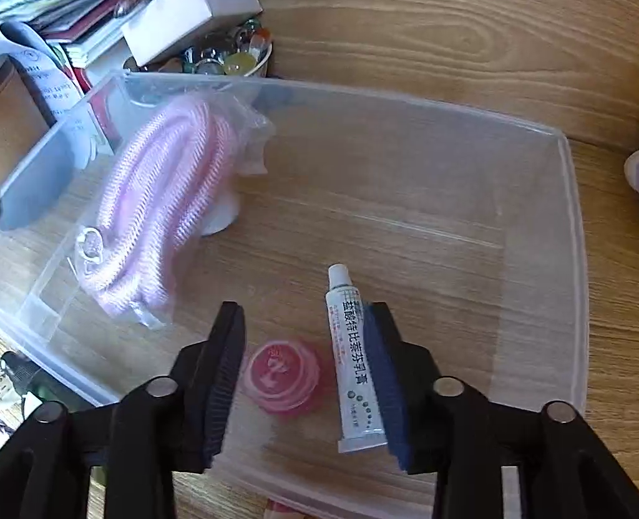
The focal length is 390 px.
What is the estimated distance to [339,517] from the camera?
136 mm

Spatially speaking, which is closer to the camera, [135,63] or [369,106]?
[369,106]

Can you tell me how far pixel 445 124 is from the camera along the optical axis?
158 mm

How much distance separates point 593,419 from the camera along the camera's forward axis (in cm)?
14.2

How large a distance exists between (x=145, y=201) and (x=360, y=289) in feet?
0.388

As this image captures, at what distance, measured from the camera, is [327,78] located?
0.276 m

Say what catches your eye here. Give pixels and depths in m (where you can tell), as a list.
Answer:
- clear plastic bin (574, 281)
- small white tube (351, 355): 0.157 m
- bagged pink rope strap (165, 206)

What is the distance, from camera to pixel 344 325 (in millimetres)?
164

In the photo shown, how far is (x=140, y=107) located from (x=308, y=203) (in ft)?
0.416

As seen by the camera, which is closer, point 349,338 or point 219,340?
point 219,340

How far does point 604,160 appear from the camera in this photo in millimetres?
227

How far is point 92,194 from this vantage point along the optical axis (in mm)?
246

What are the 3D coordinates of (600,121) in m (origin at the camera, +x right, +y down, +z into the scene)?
(0.216, -0.098, 0.222)

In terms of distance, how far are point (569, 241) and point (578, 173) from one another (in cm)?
15.4

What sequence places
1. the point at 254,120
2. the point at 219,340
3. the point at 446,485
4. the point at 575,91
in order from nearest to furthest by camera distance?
the point at 446,485, the point at 219,340, the point at 254,120, the point at 575,91

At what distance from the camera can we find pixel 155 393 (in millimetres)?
69

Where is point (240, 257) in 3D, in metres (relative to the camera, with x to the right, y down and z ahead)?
(-0.043, -0.001, 0.208)

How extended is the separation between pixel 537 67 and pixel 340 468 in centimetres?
26.9
